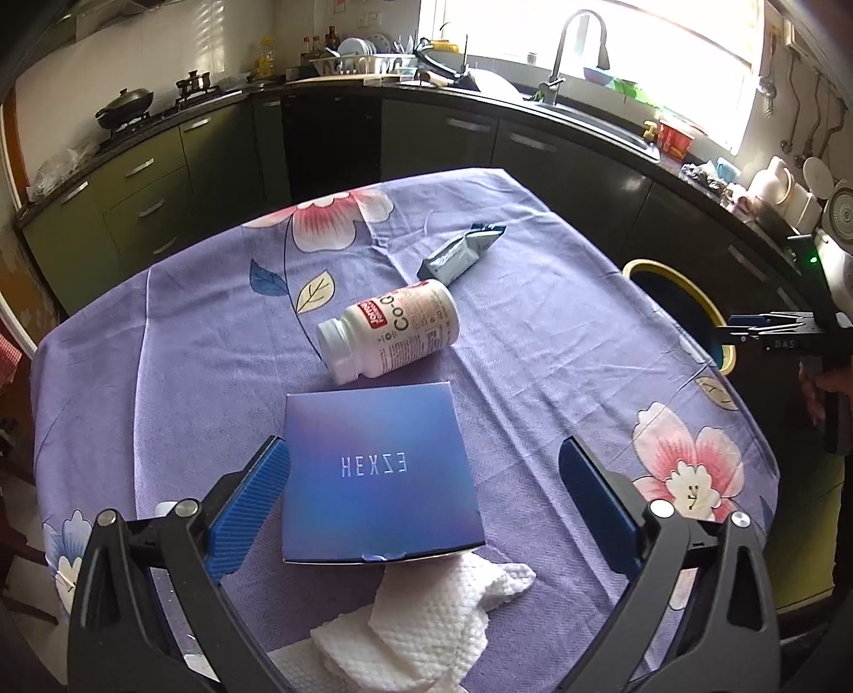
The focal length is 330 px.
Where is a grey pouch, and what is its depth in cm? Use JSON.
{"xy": [461, 251], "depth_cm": 27.8}
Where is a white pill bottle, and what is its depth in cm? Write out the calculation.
Pixel: (389, 331)
Edge pixels: (323, 359), (454, 302)
Apparent size = √((454 − 323)² + (359 − 302)²) = 143 px
Physical size ≈ 8.6 cm
Distance from the camera = focal length × physical size ÷ apparent size = 330 × 8.6 ÷ 143 = 19.8 cm
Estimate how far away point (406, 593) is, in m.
0.118
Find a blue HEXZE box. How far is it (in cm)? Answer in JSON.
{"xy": [379, 475], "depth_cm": 12.0}
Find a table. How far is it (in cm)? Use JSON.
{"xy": [160, 373], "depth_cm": 19.4}
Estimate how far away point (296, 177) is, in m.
1.290
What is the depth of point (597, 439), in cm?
19.5
